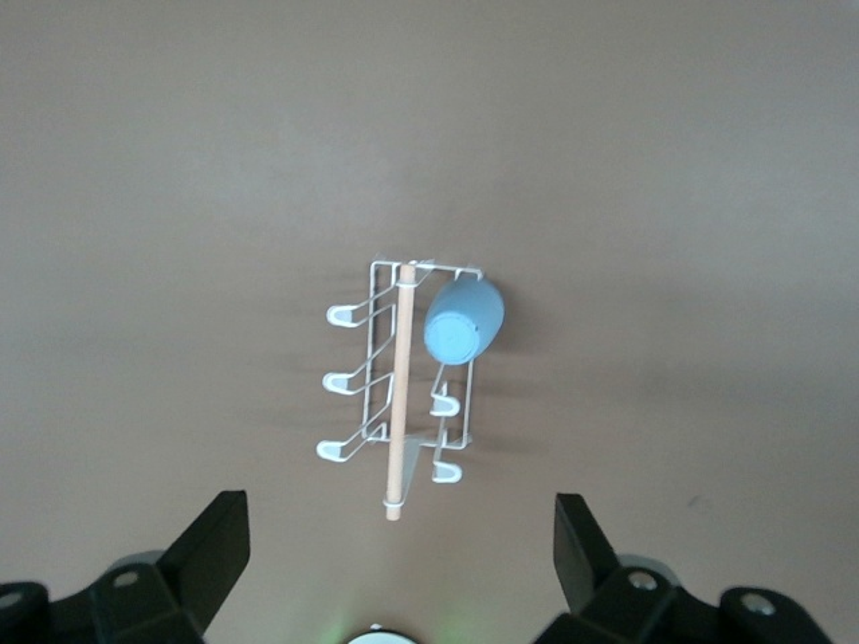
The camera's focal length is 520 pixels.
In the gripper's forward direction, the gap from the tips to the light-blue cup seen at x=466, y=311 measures 33.0 cm.
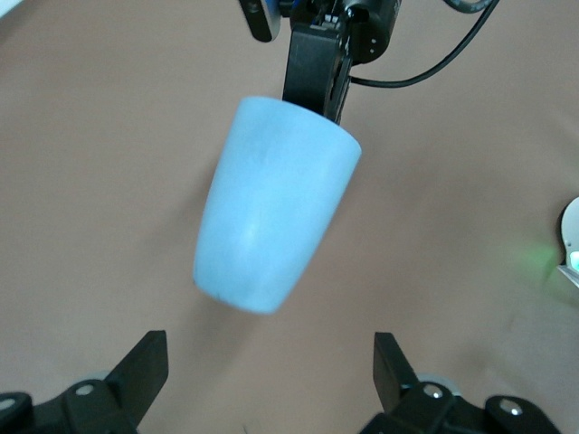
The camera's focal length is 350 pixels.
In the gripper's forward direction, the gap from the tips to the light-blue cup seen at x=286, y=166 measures 5.2 cm.
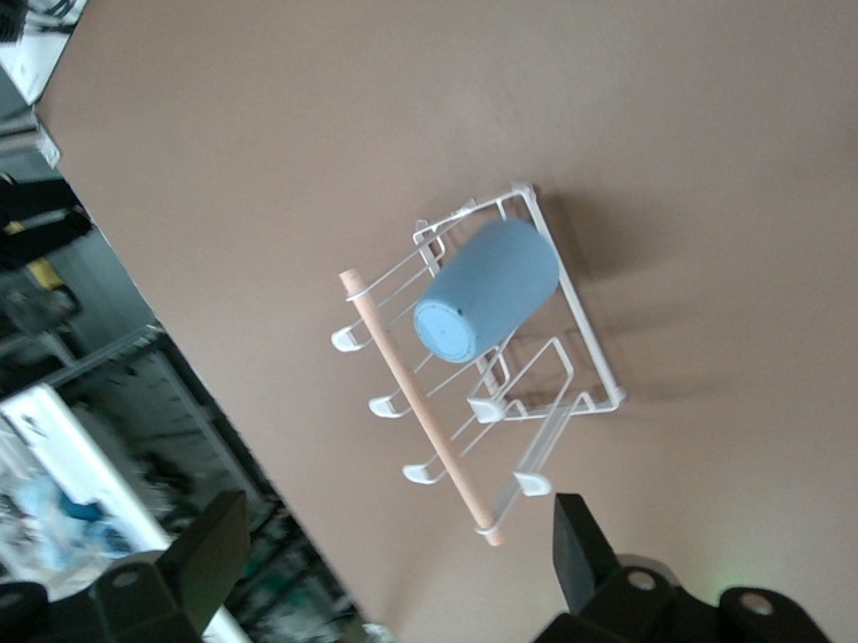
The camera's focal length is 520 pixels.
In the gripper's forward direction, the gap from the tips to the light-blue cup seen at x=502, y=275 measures 20.6 cm.
